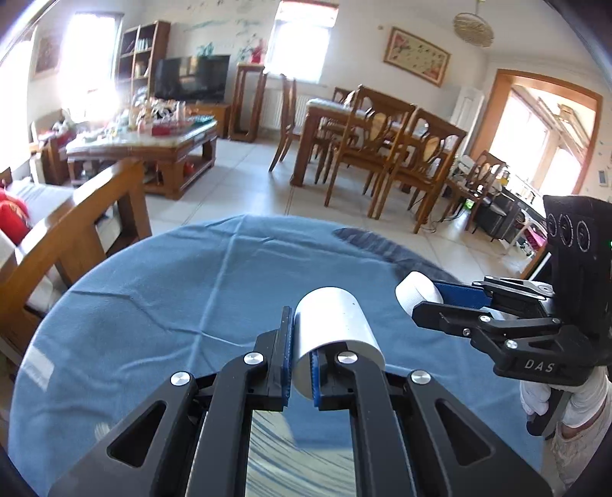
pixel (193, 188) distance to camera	175.6 centimeters.
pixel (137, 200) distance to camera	82.5 centimeters.
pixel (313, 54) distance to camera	248.1 centimeters.
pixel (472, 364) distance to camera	19.4 centimeters.
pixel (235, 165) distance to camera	224.1 centimeters.
